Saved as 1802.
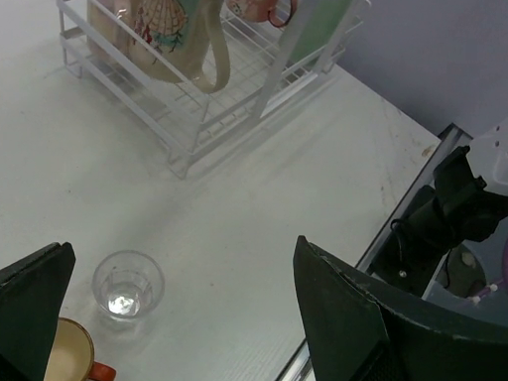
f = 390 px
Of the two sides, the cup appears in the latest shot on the left.
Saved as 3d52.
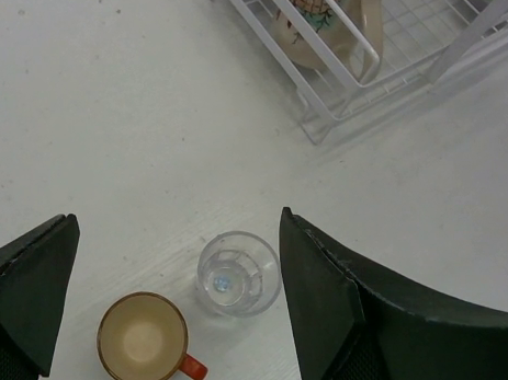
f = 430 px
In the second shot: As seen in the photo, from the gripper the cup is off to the left.
